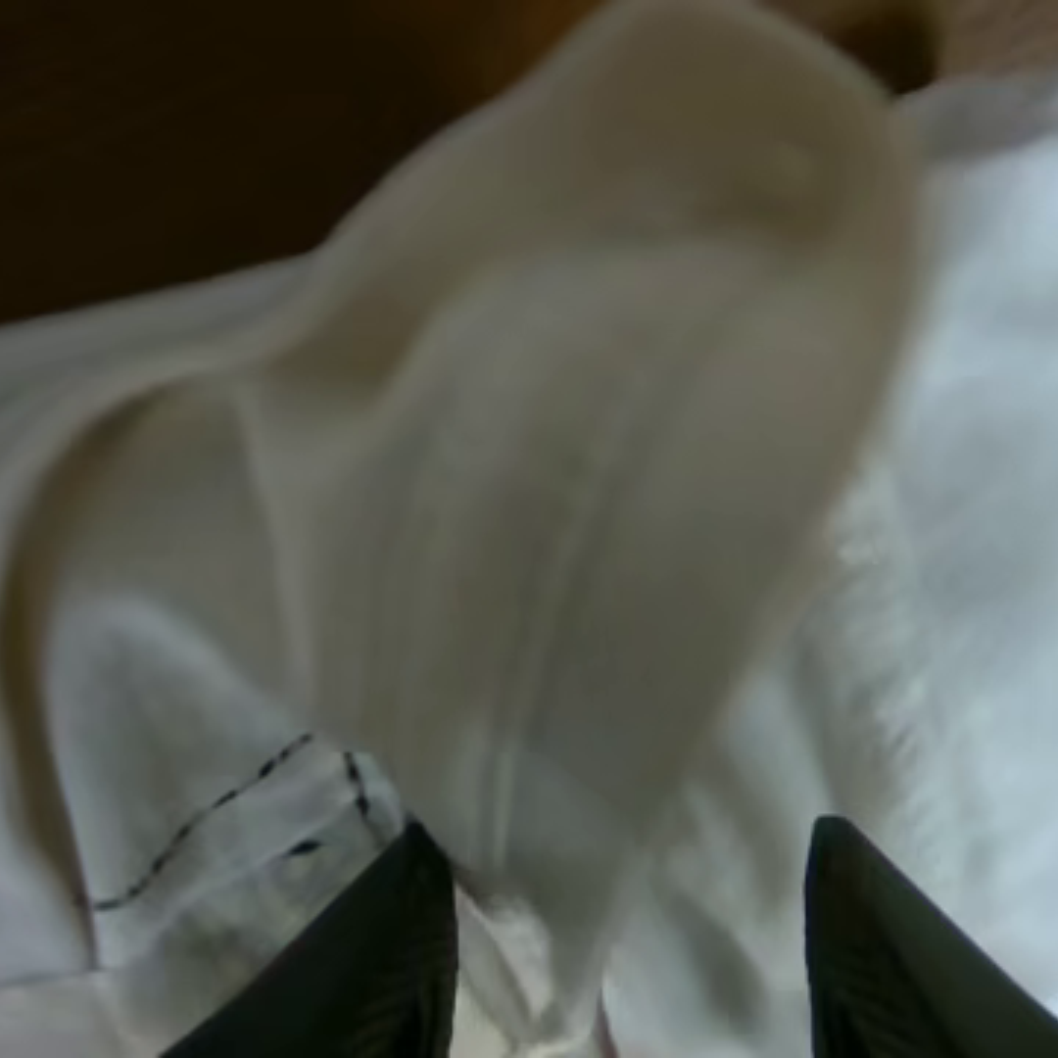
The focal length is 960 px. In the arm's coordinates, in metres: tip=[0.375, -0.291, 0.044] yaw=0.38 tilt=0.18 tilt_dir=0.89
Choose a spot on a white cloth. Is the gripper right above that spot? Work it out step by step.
White cloth: at (606, 501)
Where the gripper would land: (579, 637)
Gap right in the image ≈ 0.002 m
Gap up in the image ≈ 0.027 m
Image right, in the arm's axes = (cos(yaw), sin(yaw)) = (cos(0.38), sin(0.38)) = (0.929, 0.371)
Image up, in the arm's axes = (-sin(yaw), cos(yaw)) = (-0.371, 0.929)
Move = gap right × image right + gap up × image up = 0.002 × (0.929, 0.371) + 0.027 × (-0.371, 0.929) = (-0.008, 0.026) m
New position = tip + move = (0.375, -0.291) + (-0.008, 0.026) = (0.367, -0.265) m
Distance to move = √((-0.008)² + 0.026²) = 0.027 m
Lined up (within 0.02 m)? 0.027 ≥ 0.02, so no
